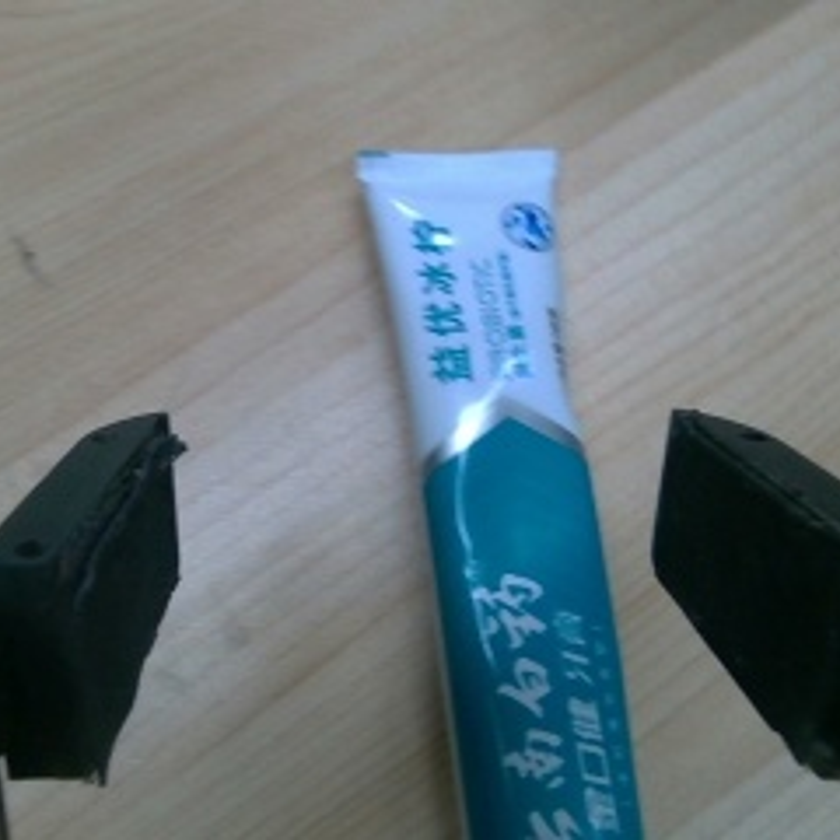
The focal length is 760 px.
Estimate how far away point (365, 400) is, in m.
0.172
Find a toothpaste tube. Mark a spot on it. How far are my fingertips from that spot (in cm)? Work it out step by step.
Where the fingertips would meet: pixel (401, 470), depth ≈ 11.4 cm
Toothpaste tube: pixel (463, 204), depth ≈ 16.8 cm
Forward = object depth − fingertip depth = 16.8 − 11.4 = 5.4 cm
Right of the fingertips ≈ 1.9 cm
Down from the fingertips ≈ -5.5 cm
Total distance = √(forward² + right² + down²) = √(5.4² + 1.9² + (-5.5)²) = 7.9 cm
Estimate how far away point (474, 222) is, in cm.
16.6
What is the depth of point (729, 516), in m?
0.086
